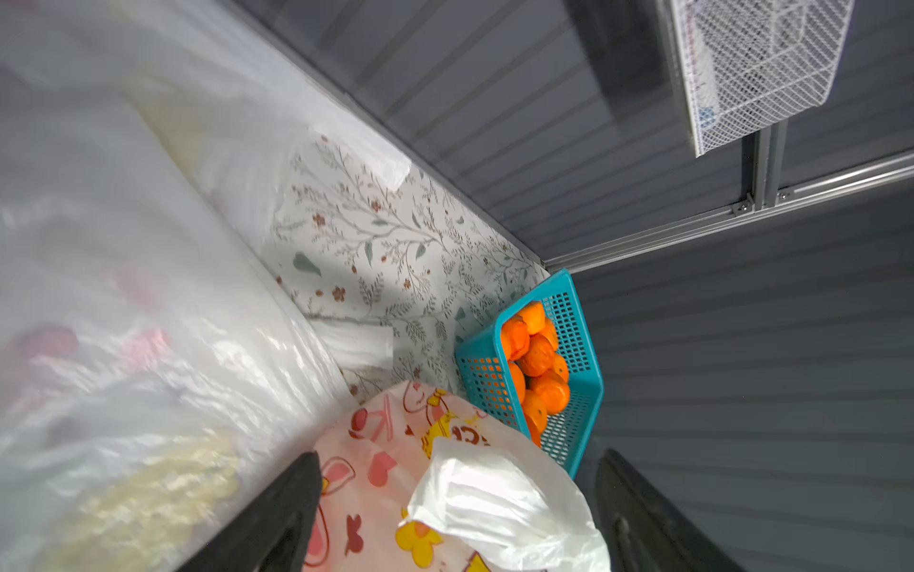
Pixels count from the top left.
Which side of the fingers is the teal basket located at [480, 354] on, and how far over?
=> My estimate is 33 millimetres to the right.
how far forward must the claw go to be level with the teal basket
=> Close to 289 millimetres.
